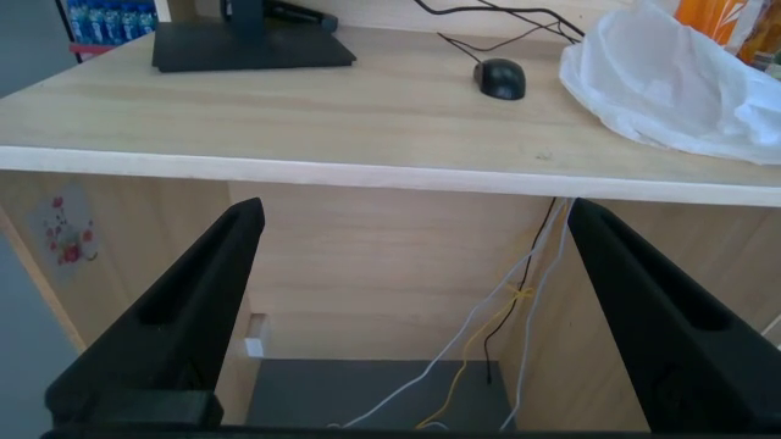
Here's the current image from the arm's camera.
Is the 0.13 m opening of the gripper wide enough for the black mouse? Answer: Yes.
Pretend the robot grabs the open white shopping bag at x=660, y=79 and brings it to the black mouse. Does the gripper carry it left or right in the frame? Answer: Left.
